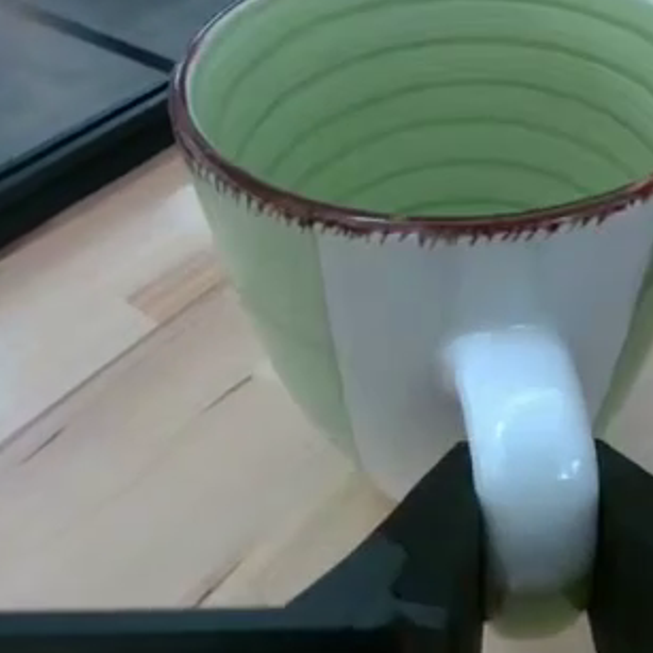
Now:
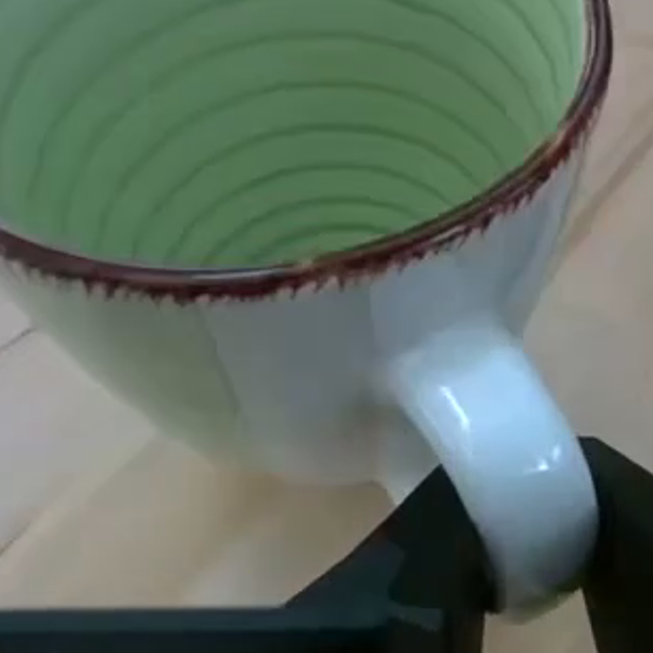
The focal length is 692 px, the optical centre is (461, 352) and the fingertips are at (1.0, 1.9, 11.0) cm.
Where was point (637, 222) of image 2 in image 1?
out of view
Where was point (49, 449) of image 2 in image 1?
[256, 494]
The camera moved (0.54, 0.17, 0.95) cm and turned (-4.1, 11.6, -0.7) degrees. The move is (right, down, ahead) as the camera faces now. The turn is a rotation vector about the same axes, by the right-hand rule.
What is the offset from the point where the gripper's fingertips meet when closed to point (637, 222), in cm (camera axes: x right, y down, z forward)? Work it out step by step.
Same point in image 1: out of view, so can't triangulate
Depth ≈ 21.8 cm
Right of the camera = (x − centre x) × depth ÷ focal length = (637 − 461) × 21.8 ÷ 692 = 5.5 cm
Down from the camera = (y − centre y) × depth ÷ focal length = (222 − 352) × 21.8 ÷ 692 = -4.1 cm
Offset = (right, down, depth) − fingertips = (5.5, -4.1, 21.8) − (1.0, 1.9, 11.0) = (4.5, -6.0, 10.8) cm
Would the fingertips close on that exact spot? no
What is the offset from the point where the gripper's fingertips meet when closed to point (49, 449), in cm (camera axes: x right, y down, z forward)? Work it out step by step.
Same point in image 1: (256, 494)
Lens distortion: small
Corrected for the turn = (256, 494) rotated by (4.1, -11.6, 0.7) degrees = (94, 449)
Parallax in x = 94 − 49 = 45 px
Pixels from centre = 94 − 461 = -367 px
Depth = (focal length × move right − pixels from centre × move ahead) ÷ parallax = (692 × 0.54 − (-367) × 0.95) ÷ 45 = (373.68 − (-348.65)) ÷ 45 = 722.33 ÷ 45 = 16.1 cm
Right of the camera = (x − centre x) × depth ÷ focal length = (49 − 461) × 16.1 ÷ 692 = -9.6 cm
Down from the camera = (y − centre y) × depth ÷ focal length = (449 − 352) × 16.1 ÷ 692 = 2.3 cm
Offset = (right, down, depth) − fingertips = (-9.6, 2.3, 16.1) − (1.0, 1.9, 11.0) = (-10.6, 0.4, 5.1) cm
Would the fingertips close on that exact spot? no
